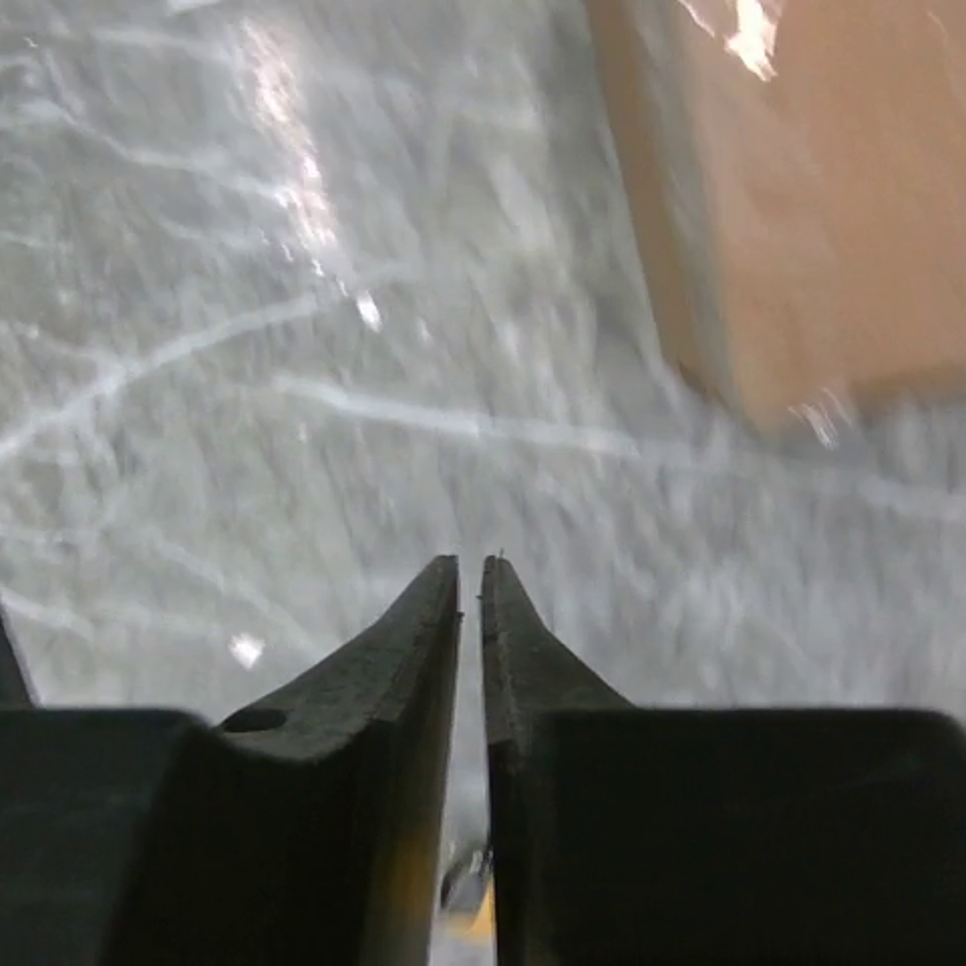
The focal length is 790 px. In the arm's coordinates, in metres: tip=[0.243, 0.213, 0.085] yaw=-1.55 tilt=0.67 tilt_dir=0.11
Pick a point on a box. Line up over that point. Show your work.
Box: pixel (876, 186)
Going straight down, the gripper lands at: (499, 492)
Error right in the image ≈ 0.055 m
Error up in the image ≈ 0.064 m
Image right, in the arm's axes = (cos(yaw), sin(yaw)) = (cos(-1.55), sin(-1.55)) = (0.021, -1.000)
Image up, in the arm's axes = (-sin(yaw), cos(yaw)) = (1.000, 0.021)
Move = error right · image right + error up · image up = 0.055 · (0.021, -1.000) + 0.064 · (1.000, 0.021) = (0.065, -0.054) m
New position = tip + move = (0.243, 0.213) + (0.065, -0.054) = (0.308, 0.159) m
Distance to move = √(0.065² + (-0.054)²) = 0.085 m
Lined up before the move (within 0.02 m)? 0.085 ≥ 0.02, so no
